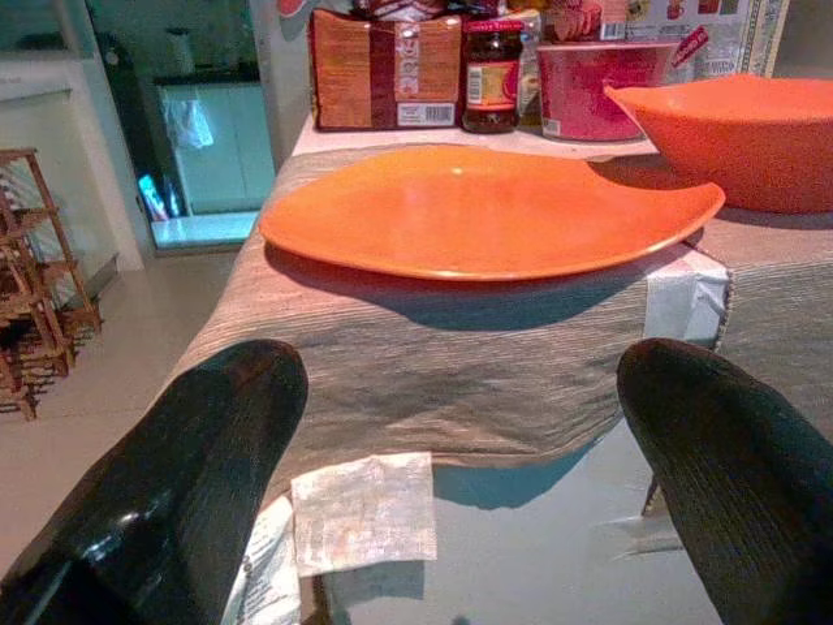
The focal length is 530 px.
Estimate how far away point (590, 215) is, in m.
0.284
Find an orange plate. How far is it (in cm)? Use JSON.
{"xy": [488, 215], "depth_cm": 29.8}
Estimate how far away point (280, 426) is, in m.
0.093
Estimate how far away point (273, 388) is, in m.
0.088
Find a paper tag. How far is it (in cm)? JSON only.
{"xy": [363, 509], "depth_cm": 26.3}
